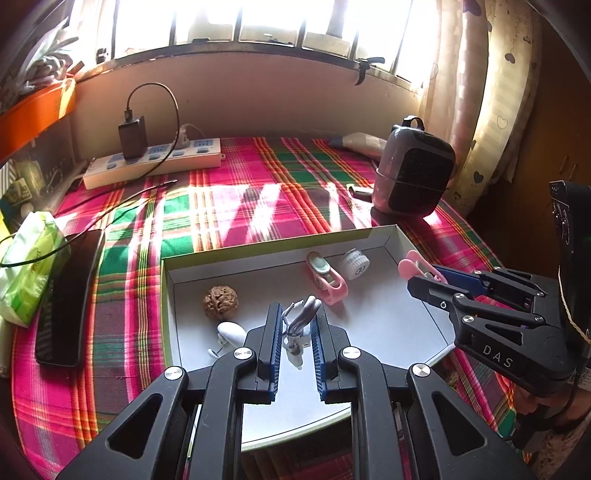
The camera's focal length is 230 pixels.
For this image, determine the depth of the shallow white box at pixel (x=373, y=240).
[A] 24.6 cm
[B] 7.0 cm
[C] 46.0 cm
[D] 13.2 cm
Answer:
[A]
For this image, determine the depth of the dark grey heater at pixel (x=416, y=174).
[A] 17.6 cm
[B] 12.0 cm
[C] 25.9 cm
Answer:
[C]
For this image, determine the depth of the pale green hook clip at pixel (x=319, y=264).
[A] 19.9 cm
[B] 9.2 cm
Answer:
[A]
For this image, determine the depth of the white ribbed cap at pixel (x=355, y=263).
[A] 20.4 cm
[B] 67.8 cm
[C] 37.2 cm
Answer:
[A]
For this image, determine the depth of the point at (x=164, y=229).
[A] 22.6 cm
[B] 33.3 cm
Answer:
[A]
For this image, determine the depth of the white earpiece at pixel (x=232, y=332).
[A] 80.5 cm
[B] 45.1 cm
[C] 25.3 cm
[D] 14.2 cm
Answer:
[D]
